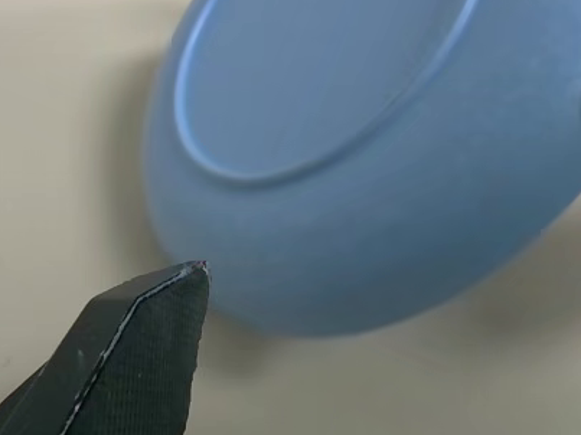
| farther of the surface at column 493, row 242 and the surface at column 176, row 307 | the surface at column 493, row 242 |
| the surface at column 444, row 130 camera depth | 14 cm |
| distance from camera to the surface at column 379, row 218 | 14 cm |
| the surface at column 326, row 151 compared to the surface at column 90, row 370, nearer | the surface at column 90, row 370 |
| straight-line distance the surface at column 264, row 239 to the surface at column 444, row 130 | 6 cm |
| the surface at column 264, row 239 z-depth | 16 cm |
